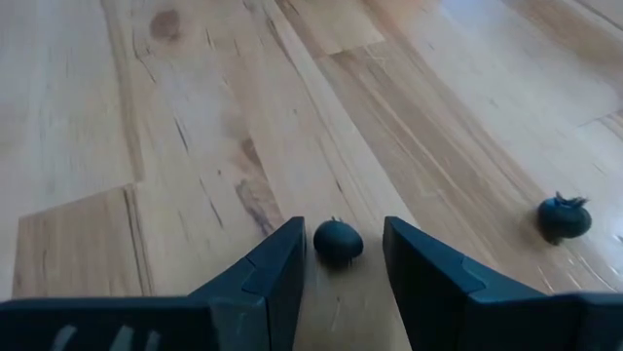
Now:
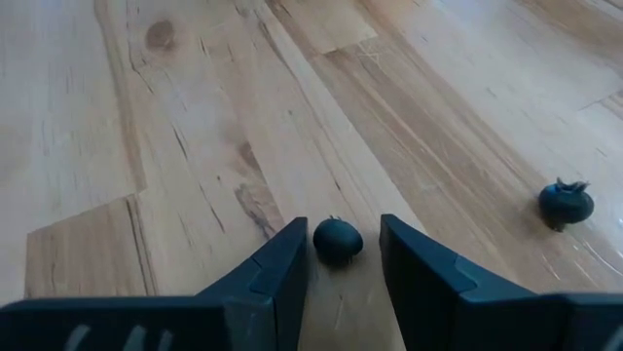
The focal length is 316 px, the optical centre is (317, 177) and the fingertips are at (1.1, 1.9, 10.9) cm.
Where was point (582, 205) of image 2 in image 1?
[580, 220]
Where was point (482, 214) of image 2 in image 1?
[481, 224]
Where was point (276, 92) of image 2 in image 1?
[281, 89]
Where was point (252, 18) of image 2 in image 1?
[260, 14]
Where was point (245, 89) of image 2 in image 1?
[250, 84]
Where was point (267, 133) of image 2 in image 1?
[270, 129]
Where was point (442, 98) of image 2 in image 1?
[445, 106]
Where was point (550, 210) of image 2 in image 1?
[548, 223]
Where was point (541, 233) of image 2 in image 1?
[538, 245]
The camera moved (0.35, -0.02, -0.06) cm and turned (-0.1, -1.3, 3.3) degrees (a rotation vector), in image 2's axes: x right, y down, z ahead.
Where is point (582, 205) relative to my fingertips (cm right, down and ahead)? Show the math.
Match in image 1: (580, 220)
Lens distortion: small
Corrected for the turn = (580, 220) rotated by (0.1, 1.3, -3.3) degrees = (594, 205)
Disparity in x = 594 − 582 = 12 px
Pixels from centre = 594 − 317 = 277 px
Depth = (focal length × move right − pixels from centre × move ahead) ÷ disparity = (316 × 0.35 − 277 × (-0.06)) ÷ 12 = (110.6 − (-16.62)) ÷ 12 = 127.22 ÷ 12 = 10.6 cm
Right of the camera = (x − centre x) × depth ÷ focal length = (582 − 317) × 10.6 ÷ 316 = 8.9 cm
Down from the camera = (y − centre y) × depth ÷ focal length = (205 − 177) × 10.6 ÷ 316 = 0.9 cm
From the fingertips = (right, down, depth) − fingertips = (8.9, 0.9, 10.6) − (1.1, 1.9, 10.9) = (7.8, -1.0, -0.3) cm
Would closing now pinch that exact spot? no
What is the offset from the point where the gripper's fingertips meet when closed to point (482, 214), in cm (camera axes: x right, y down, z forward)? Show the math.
Match in image 1: (481, 224)
Lens distortion: small
Corrected for the turn = (481, 224) rotated by (0.1, 1.3, -3.3) degrees = (493, 214)
Disparity in x = 493 − 482 = 11 px
Pixels from centre = 493 − 317 = 176 px
Depth = (focal length × move right − pixels from centre × move ahead) ÷ disparity = (316 × 0.35 − 176 × (-0.06)) ÷ 11 = (110.6 − (-10.56)) ÷ 11 = 121.16 ÷ 11 = 11.0 cm
Right of the camera = (x − centre x) × depth ÷ focal length = (482 − 317) × 11.0 ÷ 316 = 5.7 cm
Down from the camera = (y − centre y) × depth ÷ focal length = (214 − 177) × 11.0 ÷ 316 = 1.3 cm
From the fingertips = (right, down, depth) − fingertips = (5.7, 1.3, 11.0) − (1.1, 1.9, 10.9) = (4.6, -0.6, 0.1) cm
Would closing now pinch that exact spot? maybe
